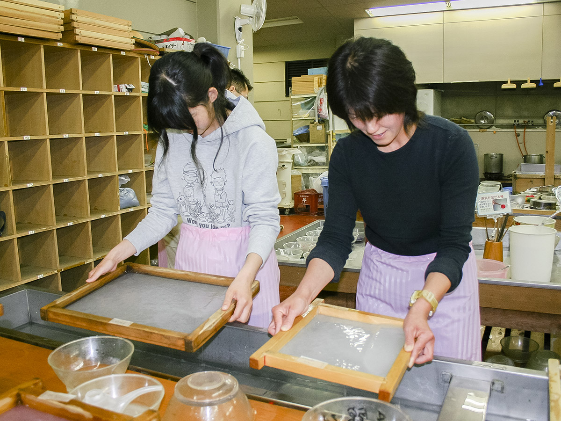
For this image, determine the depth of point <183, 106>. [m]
1.8 m.
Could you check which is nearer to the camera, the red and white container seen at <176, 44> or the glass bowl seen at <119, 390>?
The glass bowl.
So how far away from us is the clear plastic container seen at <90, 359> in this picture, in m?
1.5 m.
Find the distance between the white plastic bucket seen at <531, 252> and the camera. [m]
2.4 m.
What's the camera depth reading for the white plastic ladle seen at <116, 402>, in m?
1.3 m.
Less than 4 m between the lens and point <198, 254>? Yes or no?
Yes.
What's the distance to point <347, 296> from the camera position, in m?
2.6 m.
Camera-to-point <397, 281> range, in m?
1.9 m.
